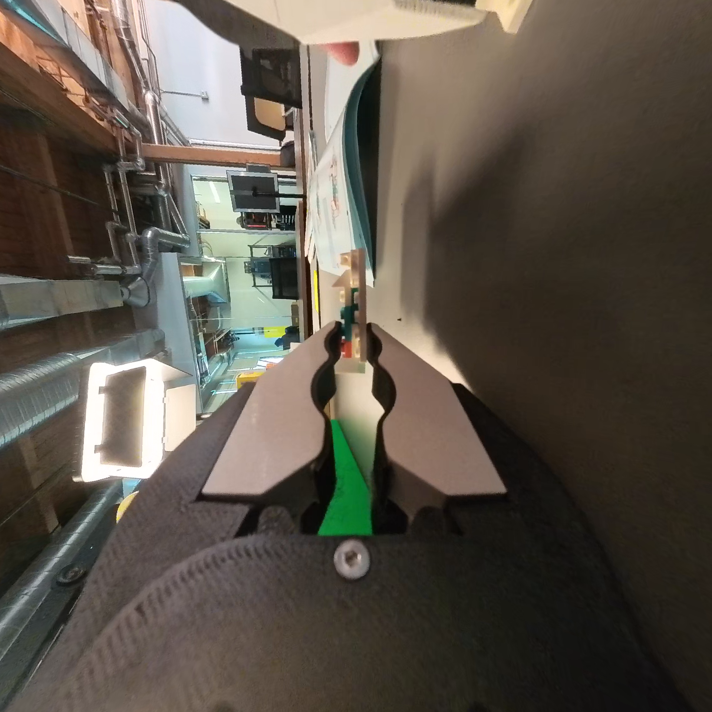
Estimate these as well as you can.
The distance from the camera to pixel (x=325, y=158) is 0.227 m.
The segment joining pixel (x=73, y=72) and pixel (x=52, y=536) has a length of 4.623 m.
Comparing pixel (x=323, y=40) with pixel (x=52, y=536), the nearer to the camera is pixel (x=323, y=40).
